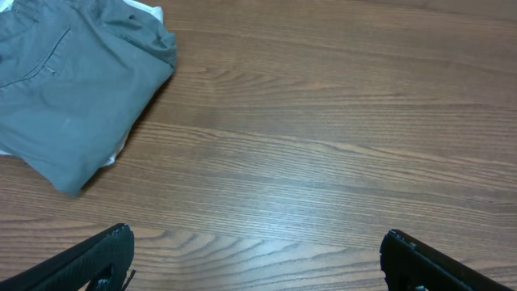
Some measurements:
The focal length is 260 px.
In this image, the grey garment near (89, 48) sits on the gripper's left.
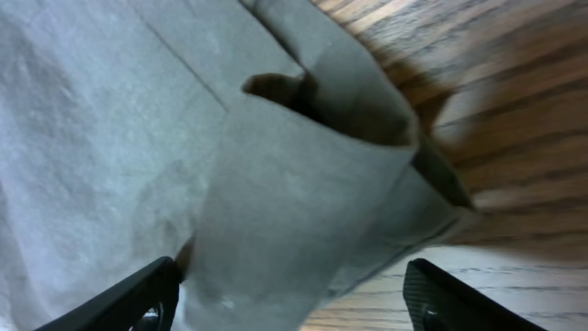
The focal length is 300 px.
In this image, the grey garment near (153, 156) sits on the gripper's left.
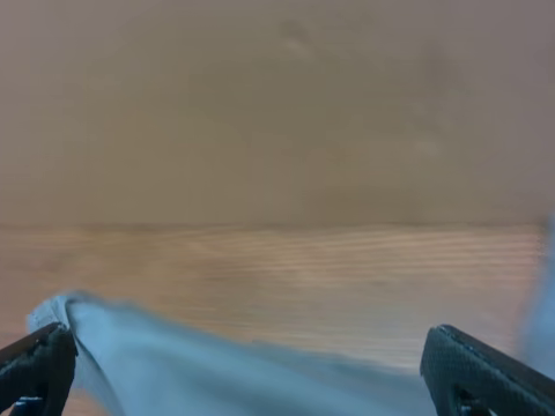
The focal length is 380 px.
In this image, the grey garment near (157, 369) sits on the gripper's left.
